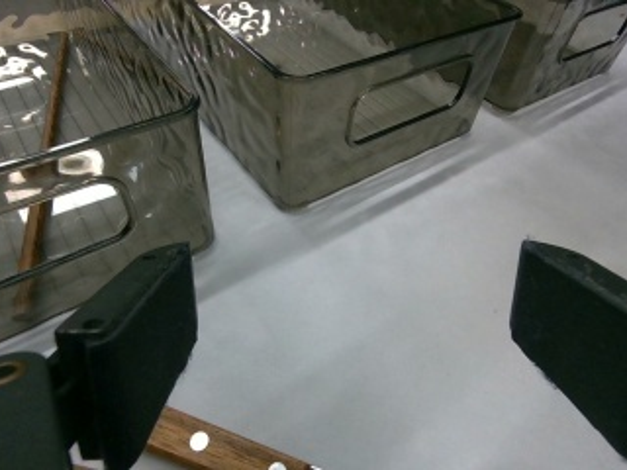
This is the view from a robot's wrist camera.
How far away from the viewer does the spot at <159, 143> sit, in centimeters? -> 14.8 cm
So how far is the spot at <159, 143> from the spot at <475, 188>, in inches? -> 7.0 in
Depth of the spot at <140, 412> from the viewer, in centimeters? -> 7.1 cm
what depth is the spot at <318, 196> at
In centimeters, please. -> 22.7 cm
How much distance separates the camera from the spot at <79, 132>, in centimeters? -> 25.5 cm
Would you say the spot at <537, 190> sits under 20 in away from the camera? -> yes
